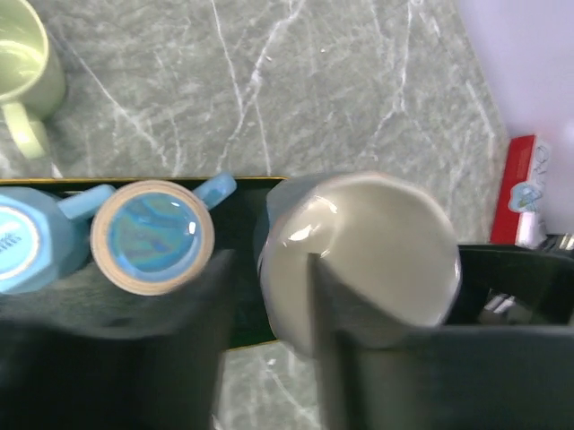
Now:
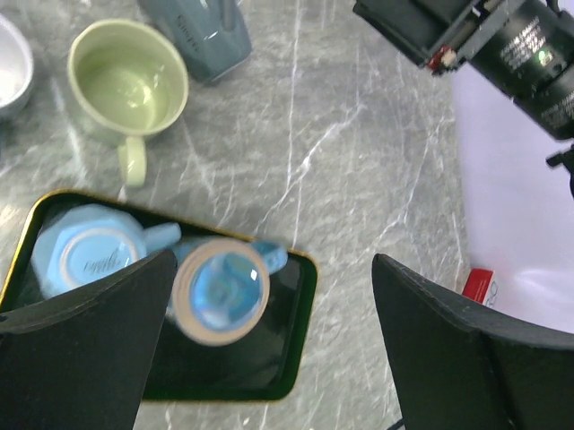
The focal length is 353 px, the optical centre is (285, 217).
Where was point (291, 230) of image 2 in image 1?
[260, 157]
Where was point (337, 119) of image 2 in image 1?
[280, 15]
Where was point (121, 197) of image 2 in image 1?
[55, 175]
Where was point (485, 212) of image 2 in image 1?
[511, 67]
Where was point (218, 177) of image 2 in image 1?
[156, 125]
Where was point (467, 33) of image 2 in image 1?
out of view
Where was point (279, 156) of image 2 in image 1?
[220, 79]
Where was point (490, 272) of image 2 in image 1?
[531, 137]
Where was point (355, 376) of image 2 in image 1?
hidden
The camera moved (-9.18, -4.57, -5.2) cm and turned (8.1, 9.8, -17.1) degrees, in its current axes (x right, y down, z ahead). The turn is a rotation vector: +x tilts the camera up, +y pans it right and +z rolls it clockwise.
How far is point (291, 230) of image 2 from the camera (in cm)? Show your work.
Same point in image 1: (260, 157)
Lens distortion: small
Without the rotation = (260, 157) rotated by (-8.1, -9.8, 17.1) degrees = (211, 192)
Disparity in x = 211 − 291 = -80 px
Pixels from centre = 211 − 285 = -74 px
Depth = (focal length × move right − pixels from centre × move ahead) / disparity = (353 × (-9.18) − (-74) × (-5.2)) / (-80) = (-3240.54 − 384.8) / (-80) = -3625.34 / (-80) = 45.3 cm
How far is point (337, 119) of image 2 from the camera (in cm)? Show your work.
Same point in image 1: (280, 15)
Lens distortion: small
Without the rotation = (280, 15) rotated by (-8.1, -9.8, 17.1) degrees = (271, 74)
Disparity in x = 271 − 337 = -66 px
Pixels from centre = 271 − 285 = -14 px
Depth = (focal length × move right − pixels from centre × move ahead) / disparity = (353 × (-9.18) − (-14) × (-5.2)) / (-66) = (-3240.54 − 72.8) / (-66) = -3313.34 / (-66) = 50.2 cm
